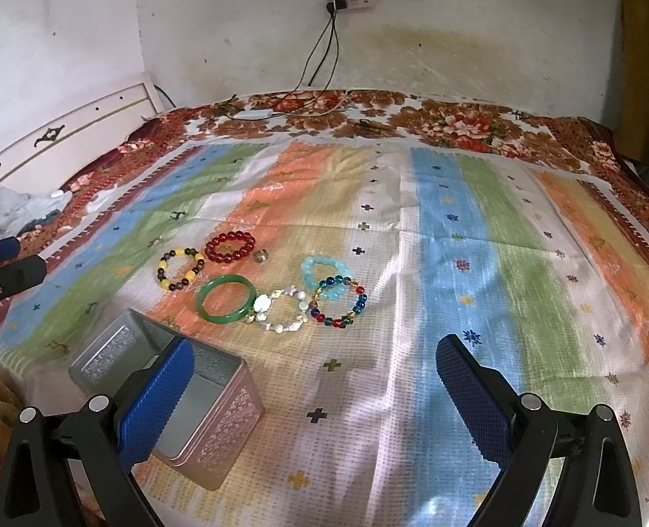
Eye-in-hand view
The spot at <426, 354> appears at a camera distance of 27.5 centimetres.
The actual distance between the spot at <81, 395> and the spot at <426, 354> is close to 36.8 centimetres.
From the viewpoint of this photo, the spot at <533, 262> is 37.2 centimetres away.
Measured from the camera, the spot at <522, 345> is 26.9 centimetres away.
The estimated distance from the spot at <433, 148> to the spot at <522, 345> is 61.3 centimetres.
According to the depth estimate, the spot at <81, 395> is 22.1 centimetres from the camera.
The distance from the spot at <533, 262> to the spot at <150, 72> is 164.0 centimetres.
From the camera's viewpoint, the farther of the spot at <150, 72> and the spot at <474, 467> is the spot at <150, 72>.
